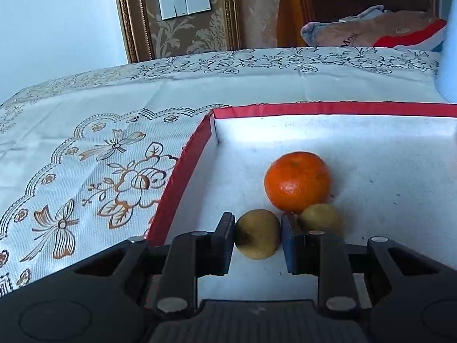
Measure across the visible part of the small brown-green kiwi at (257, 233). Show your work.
True size ~ 2.6 cm
Opposite edges: (257, 209), (257, 259)
Size in pixels = 259 - 209 = 50 px
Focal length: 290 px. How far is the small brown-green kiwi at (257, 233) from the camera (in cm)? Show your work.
Depth = focal length * true size / size in pixels = 290 * 2.6 / 50 = 15.1 cm
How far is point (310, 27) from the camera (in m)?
1.020
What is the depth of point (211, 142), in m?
0.243
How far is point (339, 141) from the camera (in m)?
0.249
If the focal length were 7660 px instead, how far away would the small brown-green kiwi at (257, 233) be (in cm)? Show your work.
Depth = focal length * true size / size in pixels = 7660 * 2.6 / 50 = 398.3 cm
